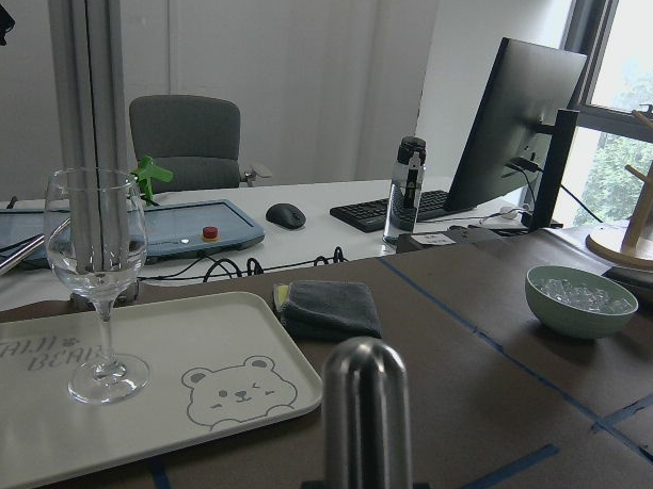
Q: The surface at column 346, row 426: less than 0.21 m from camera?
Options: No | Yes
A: Yes
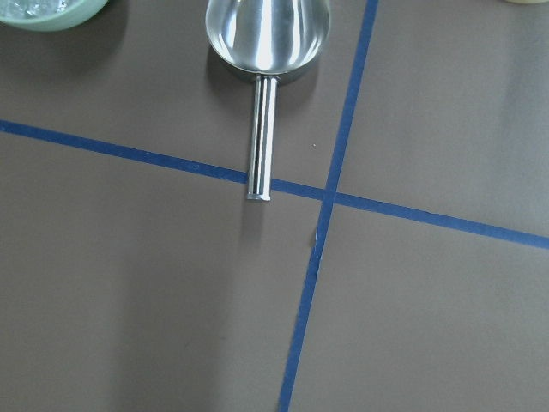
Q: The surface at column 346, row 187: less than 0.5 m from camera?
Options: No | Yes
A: Yes
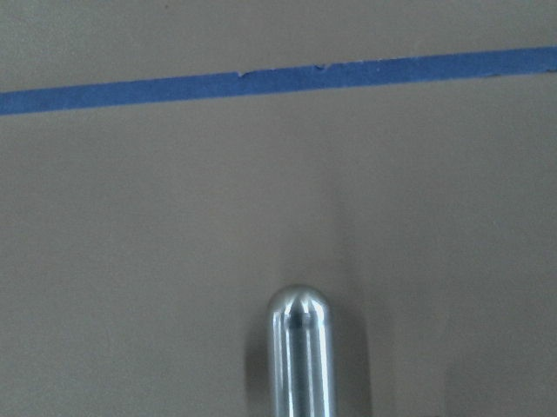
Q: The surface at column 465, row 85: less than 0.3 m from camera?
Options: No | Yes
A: Yes
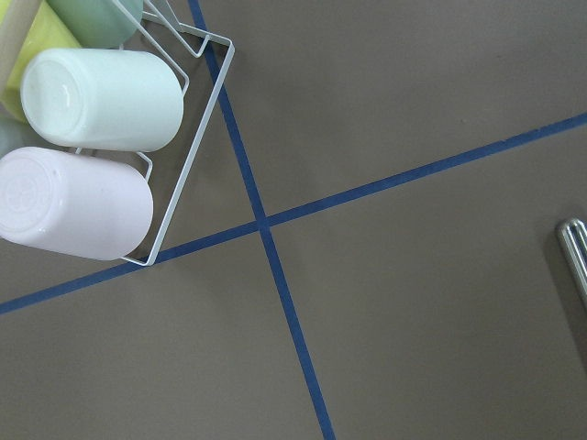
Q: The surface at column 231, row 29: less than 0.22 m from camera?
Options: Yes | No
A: No
